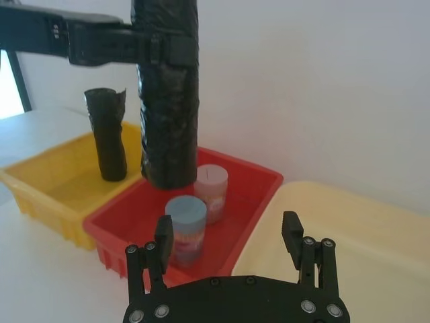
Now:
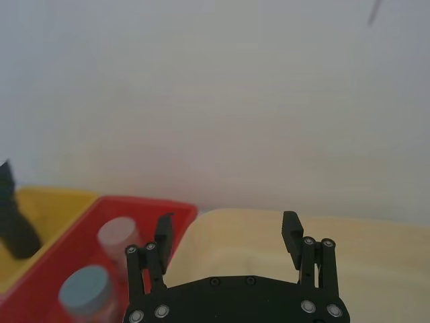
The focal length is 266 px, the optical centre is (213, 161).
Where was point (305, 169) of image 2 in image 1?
[419, 162]
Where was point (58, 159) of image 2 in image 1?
hidden
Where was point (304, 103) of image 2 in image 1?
out of view
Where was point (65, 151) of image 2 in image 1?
hidden
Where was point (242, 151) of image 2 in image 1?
[357, 128]
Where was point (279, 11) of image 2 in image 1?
out of view
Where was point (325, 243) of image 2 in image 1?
on the gripper
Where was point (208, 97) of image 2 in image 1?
[344, 66]
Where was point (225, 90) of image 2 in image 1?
[365, 62]
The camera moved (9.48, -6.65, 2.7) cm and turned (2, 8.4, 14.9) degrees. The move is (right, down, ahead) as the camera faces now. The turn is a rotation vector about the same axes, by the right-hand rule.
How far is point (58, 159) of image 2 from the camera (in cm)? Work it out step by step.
In image 1: hidden, so can't triangulate
Estimated depth ≈ 54.0 cm
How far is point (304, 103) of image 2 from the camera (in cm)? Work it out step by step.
In image 1: out of view, so can't triangulate
Estimated depth ≈ 33.9 cm
